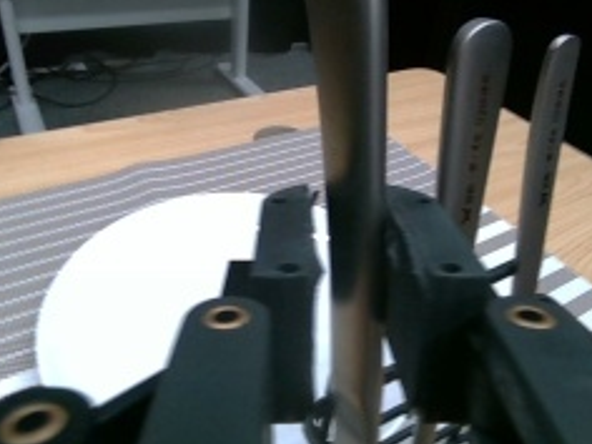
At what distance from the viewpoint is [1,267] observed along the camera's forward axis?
31.8cm

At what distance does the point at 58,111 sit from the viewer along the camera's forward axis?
169.4 cm

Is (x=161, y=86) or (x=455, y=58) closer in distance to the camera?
(x=455, y=58)

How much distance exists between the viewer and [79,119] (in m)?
1.67

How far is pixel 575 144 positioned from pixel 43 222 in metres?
1.24

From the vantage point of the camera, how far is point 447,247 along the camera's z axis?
0.268 feet

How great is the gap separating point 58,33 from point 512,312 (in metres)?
2.12

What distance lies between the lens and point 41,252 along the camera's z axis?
1.086 ft

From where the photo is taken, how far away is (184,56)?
7.000 feet

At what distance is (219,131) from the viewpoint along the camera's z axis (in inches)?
18.43

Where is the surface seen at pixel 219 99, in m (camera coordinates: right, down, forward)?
(-0.267, -0.429, 1.886)

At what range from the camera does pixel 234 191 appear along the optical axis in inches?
15.77

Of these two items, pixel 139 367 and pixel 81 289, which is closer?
pixel 139 367

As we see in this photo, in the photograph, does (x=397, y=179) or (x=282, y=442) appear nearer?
(x=282, y=442)

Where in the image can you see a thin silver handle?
(349, 91)

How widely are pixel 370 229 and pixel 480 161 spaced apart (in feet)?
0.08

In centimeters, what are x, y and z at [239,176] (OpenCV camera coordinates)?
(-4.3, -3.5, 41.7)

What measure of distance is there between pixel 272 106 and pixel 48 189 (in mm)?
222
